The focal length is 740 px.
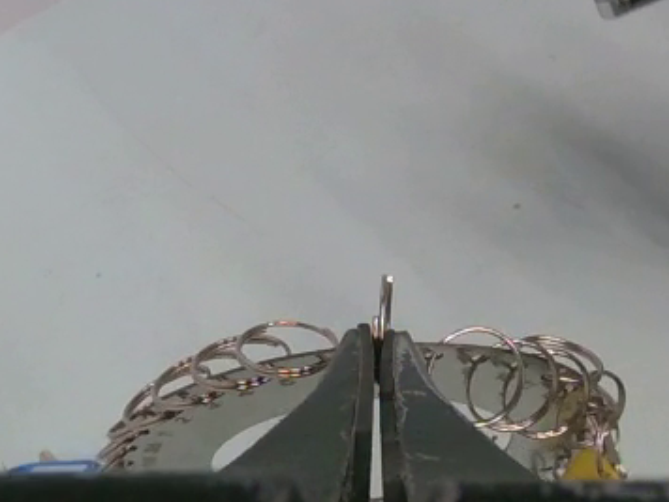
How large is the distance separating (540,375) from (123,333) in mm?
321

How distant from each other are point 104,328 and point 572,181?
300 millimetres

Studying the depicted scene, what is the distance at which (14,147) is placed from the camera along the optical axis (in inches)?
21.91

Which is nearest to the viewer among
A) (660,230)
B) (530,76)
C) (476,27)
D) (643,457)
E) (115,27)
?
(643,457)

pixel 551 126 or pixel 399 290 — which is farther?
pixel 551 126

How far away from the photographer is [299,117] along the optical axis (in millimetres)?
519

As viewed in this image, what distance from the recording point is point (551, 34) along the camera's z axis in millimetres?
516

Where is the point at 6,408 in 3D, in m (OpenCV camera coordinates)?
(-0.190, 0.092, 0.438)

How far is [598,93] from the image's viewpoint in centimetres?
47.9

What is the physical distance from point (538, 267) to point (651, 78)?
168 mm

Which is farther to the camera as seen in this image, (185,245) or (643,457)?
(185,245)

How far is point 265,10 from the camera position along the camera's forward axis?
590mm

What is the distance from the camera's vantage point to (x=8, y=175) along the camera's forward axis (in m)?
0.542

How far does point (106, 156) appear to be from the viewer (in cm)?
53.5

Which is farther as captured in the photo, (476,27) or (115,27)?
(115,27)

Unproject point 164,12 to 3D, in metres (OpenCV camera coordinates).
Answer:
(-0.138, -0.195, 0.611)

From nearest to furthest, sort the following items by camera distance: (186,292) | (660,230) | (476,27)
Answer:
(660,230), (186,292), (476,27)

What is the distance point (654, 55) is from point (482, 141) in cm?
13.7

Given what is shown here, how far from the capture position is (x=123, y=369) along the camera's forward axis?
0.437 meters

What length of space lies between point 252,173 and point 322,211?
0.202 feet

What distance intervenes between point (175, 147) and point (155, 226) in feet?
0.220

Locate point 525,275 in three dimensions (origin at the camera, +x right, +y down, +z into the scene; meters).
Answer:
(0.110, 0.014, 0.415)

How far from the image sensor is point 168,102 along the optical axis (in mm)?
552
